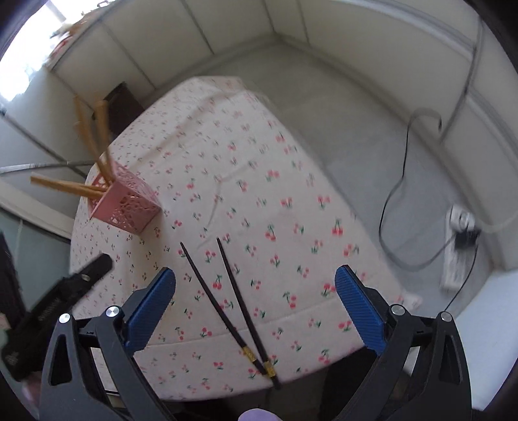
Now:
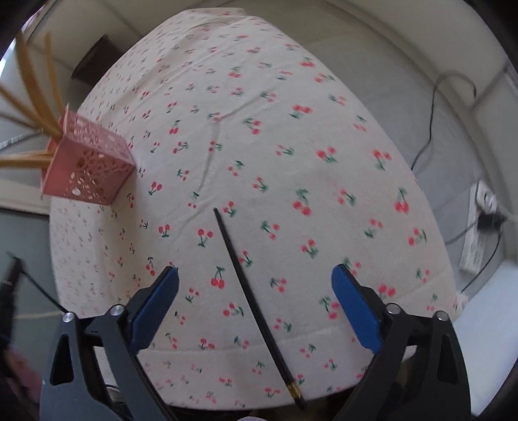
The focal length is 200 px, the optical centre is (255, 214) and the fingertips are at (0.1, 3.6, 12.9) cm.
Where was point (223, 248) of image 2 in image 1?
[221, 263]
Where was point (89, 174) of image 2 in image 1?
[127, 210]
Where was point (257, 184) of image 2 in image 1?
[244, 222]
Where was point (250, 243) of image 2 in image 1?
[238, 259]
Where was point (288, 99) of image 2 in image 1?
[265, 166]
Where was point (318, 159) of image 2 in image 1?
[281, 206]
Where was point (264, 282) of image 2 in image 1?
[247, 283]
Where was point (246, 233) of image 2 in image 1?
[236, 253]
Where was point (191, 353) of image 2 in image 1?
[193, 342]
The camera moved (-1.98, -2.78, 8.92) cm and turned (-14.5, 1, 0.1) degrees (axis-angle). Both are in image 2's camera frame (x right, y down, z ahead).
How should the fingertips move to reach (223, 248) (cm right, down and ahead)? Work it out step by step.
Same point in image 1: (221, 263)
Lens distortion: small
Corrected for the turn = (221, 263) rotated by (14.5, -1, -0.1) degrees = (218, 212)
Shift in y = 212 − 248 = -36 px
Pixels from centre = 212 − 214 = -2 px
Depth = (focal length × move down − pixels from centre × move ahead) ÷ shift = (200 × (-2.78) − (-2) × 8.92) ÷ (-36) = (-556 − (-17.84)) ÷ (-36) = -538.16 ÷ (-36) = 14.9 cm
Right of the camera = (x − centre x) × depth ÷ focal length = (223 − 255) × 14.9 ÷ 200 = -2.4 cm
Down from the camera = (y − centre y) × depth ÷ focal length = (248 − 214) × 14.9 ÷ 200 = 2.5 cm
Offset = (right, down, depth) − fingertips = (-2.4, 2.5, 14.9) − (0.1, 3.6, 12.9) = (-2.5, -1.1, 2.0) cm
Would the fingertips close on that exact spot? no
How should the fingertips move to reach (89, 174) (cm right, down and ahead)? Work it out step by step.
Same point in image 1: (127, 210)
Lens distortion: too large to triangulate
Depth by eye ≈ 15.1 cm
Right of the camera ≈ -17.3 cm
Down from the camera ≈ -4.1 cm
Offset = (right, down, depth) − fingertips = (-17.3, -4.1, 15.1) − (0.1, 3.6, 12.9) = (-17.4, -7.7, 2.2) cm
Would the fingertips close on that exact spot? no
